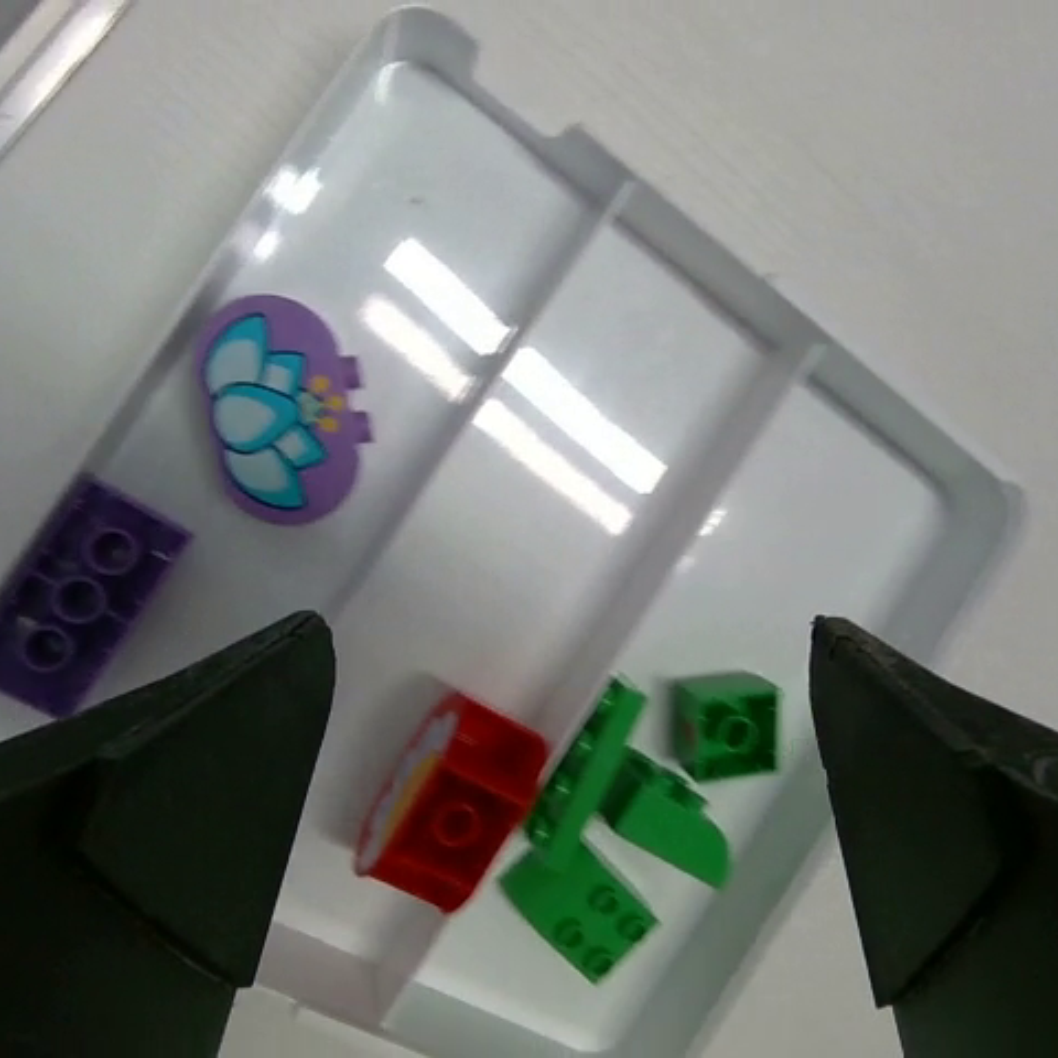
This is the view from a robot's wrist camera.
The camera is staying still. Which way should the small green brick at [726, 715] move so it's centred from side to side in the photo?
Left.
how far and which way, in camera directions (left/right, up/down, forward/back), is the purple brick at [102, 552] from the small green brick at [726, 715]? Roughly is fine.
182 millimeters to the left, 58 millimeters up and 64 millimeters back.
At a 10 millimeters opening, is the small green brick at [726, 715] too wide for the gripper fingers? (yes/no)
Yes.
